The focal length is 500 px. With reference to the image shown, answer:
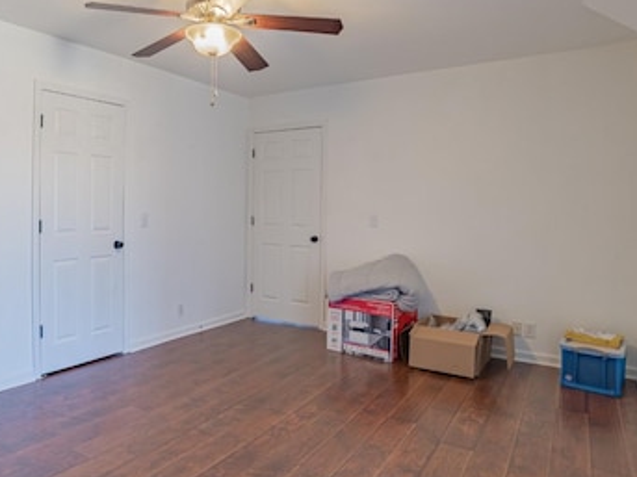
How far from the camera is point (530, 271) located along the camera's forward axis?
4669mm

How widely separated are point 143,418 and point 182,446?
0.43 m

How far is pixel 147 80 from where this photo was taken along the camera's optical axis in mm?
4245

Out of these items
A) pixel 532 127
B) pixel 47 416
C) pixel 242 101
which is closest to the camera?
pixel 47 416

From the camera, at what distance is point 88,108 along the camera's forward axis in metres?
3.69

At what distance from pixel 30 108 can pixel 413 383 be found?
136 inches

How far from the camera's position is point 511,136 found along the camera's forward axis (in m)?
4.66

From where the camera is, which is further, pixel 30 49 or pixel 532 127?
pixel 532 127

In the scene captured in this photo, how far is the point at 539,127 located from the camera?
15.0 ft

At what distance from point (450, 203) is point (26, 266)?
143 inches

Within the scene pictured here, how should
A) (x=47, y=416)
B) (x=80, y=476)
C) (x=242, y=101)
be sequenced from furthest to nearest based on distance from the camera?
(x=242, y=101)
(x=47, y=416)
(x=80, y=476)

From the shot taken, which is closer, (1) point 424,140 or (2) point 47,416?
(2) point 47,416

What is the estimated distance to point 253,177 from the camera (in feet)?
18.5

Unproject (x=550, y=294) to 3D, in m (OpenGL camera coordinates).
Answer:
(1.80, -0.43, -4.61)

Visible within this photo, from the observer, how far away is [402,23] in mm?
3527

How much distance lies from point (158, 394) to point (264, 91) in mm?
3377

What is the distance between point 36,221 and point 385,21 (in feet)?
9.30

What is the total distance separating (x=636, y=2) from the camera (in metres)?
2.99

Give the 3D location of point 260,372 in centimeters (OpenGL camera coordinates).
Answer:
(-48, -104, -397)

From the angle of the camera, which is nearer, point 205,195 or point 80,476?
point 80,476

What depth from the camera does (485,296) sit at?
481cm

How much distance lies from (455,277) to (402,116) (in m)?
1.57

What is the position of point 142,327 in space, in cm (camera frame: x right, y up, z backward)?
(-161, -81, -435)
